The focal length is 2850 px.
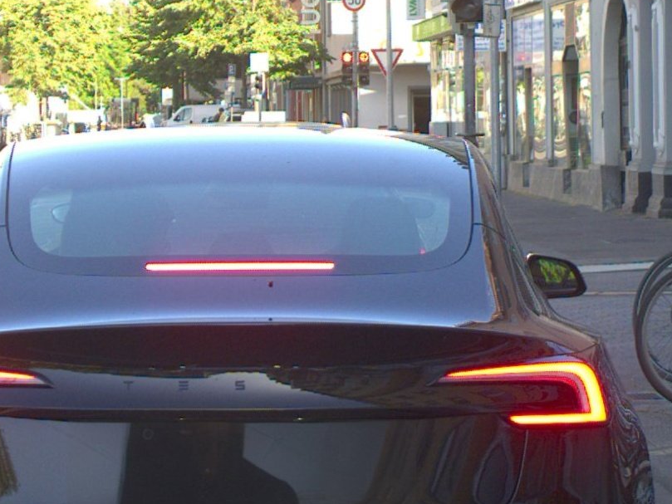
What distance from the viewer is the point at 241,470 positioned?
5747 millimetres

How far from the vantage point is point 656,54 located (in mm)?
39221

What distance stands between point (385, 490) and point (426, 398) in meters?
0.21

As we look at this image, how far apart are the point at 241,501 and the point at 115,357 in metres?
0.38

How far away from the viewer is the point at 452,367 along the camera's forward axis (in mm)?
5796

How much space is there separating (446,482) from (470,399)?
19cm

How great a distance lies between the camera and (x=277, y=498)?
5751 millimetres

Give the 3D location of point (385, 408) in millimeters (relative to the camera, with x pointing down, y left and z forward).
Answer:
(309, -99, 5717)

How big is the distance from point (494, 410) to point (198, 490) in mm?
626

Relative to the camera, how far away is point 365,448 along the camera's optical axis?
575 centimetres

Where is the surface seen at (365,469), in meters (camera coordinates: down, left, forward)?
(0.44, -0.06, 5.82)

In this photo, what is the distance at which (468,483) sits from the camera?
18.8 ft

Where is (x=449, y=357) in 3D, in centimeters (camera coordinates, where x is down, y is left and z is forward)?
(21, -23, 576)

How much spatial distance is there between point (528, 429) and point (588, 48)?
48.8 metres

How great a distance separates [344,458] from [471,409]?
0.27m

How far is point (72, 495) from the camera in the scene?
19.1ft

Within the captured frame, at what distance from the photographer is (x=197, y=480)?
5.74m

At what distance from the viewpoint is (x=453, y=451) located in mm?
5849
